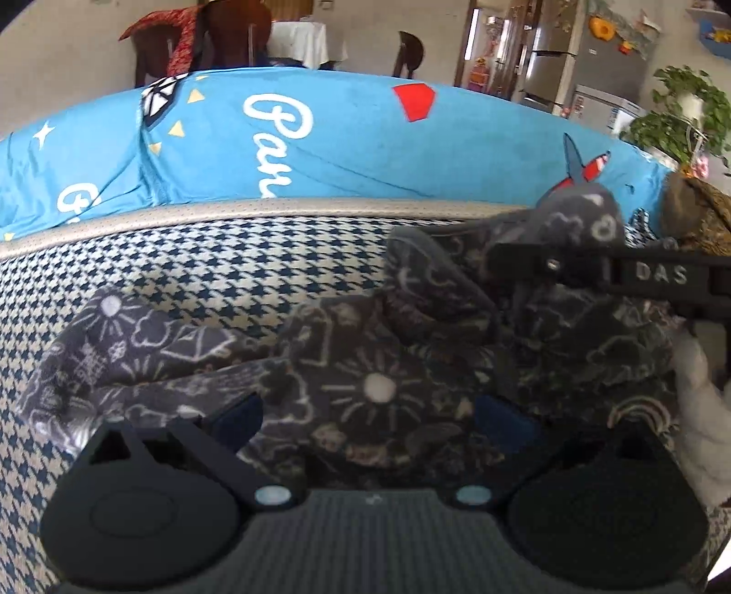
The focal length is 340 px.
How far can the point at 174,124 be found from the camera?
1.014ft

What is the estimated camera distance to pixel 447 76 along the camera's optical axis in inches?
122.27

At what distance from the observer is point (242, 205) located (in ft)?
1.185

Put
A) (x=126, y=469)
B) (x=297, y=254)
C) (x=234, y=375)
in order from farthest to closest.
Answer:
(x=297, y=254)
(x=234, y=375)
(x=126, y=469)

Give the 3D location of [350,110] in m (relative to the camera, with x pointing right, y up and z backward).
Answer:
(-0.028, 0.247, -0.357)

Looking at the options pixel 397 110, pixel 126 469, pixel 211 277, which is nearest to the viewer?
pixel 126 469

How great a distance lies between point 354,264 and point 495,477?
0.910ft

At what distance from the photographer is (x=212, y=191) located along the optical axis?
361mm

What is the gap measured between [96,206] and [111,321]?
264 mm

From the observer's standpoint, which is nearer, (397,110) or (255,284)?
(255,284)

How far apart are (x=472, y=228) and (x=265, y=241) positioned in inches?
8.66

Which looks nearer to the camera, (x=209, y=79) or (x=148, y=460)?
(x=148, y=460)

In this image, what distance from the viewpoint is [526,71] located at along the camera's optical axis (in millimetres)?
1867

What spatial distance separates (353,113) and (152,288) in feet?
0.981

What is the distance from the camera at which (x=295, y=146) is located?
36.4cm

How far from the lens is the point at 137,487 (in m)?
0.053

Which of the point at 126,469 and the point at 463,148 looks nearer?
the point at 126,469

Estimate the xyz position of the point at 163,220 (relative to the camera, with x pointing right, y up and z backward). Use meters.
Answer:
(-0.247, 0.112, -0.336)

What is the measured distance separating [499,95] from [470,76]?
429mm

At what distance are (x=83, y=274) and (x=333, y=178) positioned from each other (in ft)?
1.046

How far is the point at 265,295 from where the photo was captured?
282 millimetres

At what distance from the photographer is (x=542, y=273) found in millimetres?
151

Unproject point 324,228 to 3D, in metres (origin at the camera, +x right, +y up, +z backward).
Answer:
(-0.053, 0.094, -0.361)
